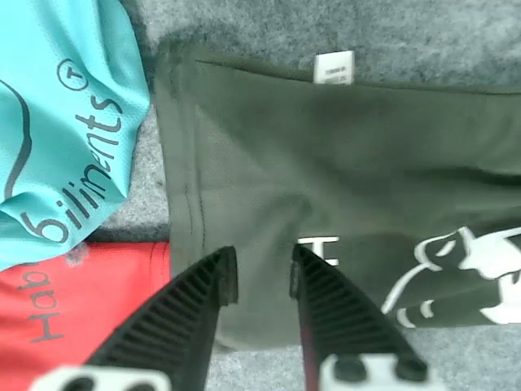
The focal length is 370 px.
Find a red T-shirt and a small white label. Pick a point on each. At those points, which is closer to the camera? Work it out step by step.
Red T-shirt: at (82, 301), depth ≈ 19.5 cm
Small white label: at (335, 67), depth ≈ 17.4 cm
Comparison: 17.4 < 19.5
Closer: small white label
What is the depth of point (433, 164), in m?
0.192
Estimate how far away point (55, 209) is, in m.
0.165
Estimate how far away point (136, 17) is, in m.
0.162
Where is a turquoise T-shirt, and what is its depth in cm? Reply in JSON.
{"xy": [57, 130], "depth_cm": 16.5}
